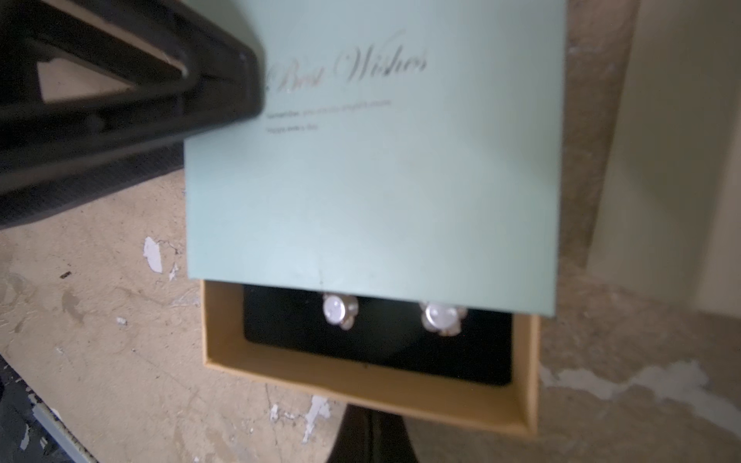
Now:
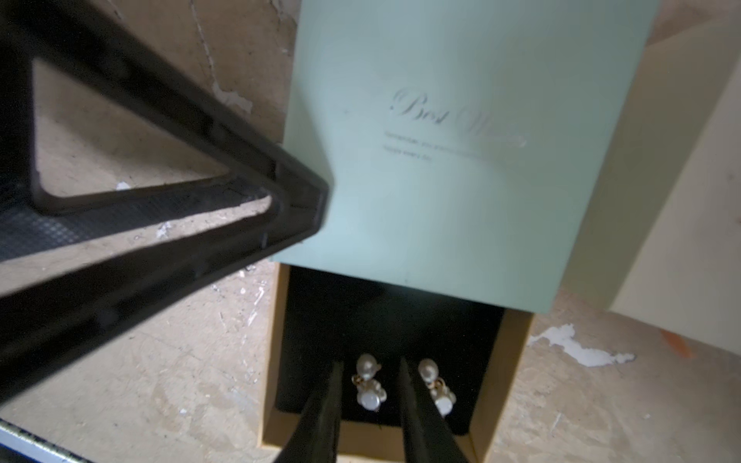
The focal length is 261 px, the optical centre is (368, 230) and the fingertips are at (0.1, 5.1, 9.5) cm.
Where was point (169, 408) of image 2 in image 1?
[186, 454]
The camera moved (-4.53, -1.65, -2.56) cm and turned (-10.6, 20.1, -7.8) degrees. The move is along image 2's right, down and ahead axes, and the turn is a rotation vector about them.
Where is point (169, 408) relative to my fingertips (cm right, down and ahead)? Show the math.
Match in image 1: (186, 454)
Lens distortion: small
Corrected for the turn = (186, 454) rotated by (10.6, -20.1, 7.8) degrees = (8, 411)
Parallax in x = 8 - 169 = -161 px
Pixels from centre = 8 - 368 = -360 px
Depth = (focal length * move right - pixels from centre * move ahead) / parallax = (261 * (-4.53) - (-360) * (-2.56)) / (-161) = (-1182.33 - 921.6) / (-161) = -2103.93 / (-161) = 13.1 cm
Right of the camera: about -10.1 cm
Down from the camera: about 8.4 cm
From the fingertips = (right, down, depth) - fingertips = (-10.1, 8.4, 13.1) - (0.1, 5.1, 9.5) = (-10.2, 3.3, 3.6) cm
Between the fingers? no
